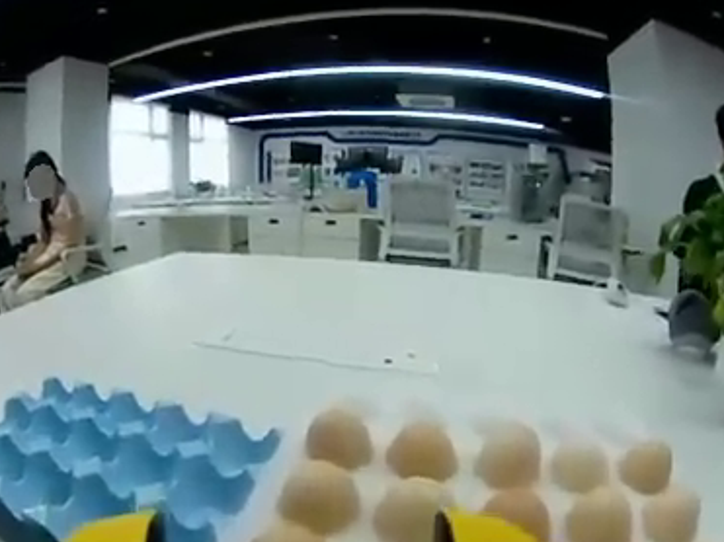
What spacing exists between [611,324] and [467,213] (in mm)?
2363

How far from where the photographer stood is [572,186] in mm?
6159

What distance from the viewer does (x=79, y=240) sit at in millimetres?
1963

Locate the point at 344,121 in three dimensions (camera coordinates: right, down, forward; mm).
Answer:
(-224, -2451, 6401)

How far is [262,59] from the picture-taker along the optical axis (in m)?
4.575

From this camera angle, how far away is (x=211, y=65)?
460.2 cm

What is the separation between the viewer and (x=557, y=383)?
0.411 m

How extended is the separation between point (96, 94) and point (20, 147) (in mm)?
1231

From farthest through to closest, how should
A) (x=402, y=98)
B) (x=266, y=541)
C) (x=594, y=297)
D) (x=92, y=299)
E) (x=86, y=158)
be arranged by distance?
(x=402, y=98), (x=86, y=158), (x=594, y=297), (x=92, y=299), (x=266, y=541)

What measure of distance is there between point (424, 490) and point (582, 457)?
10.9 cm

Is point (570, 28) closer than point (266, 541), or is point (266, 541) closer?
point (266, 541)

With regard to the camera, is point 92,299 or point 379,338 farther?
point 92,299

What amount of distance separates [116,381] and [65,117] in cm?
417.4

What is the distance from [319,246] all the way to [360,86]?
429.4cm

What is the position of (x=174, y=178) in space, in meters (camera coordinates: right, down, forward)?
(-2.872, -1.538, 5.854)

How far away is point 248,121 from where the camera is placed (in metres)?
6.405

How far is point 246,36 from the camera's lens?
3815 mm

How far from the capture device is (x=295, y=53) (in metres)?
4.485

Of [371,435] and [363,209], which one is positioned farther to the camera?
[363,209]

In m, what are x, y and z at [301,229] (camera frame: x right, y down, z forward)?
(-0.393, -0.280, 2.678)

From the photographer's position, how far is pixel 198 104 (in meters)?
5.895

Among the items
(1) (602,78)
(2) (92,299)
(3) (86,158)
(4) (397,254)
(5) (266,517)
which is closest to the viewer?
(5) (266,517)

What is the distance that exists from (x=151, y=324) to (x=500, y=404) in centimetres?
46.9
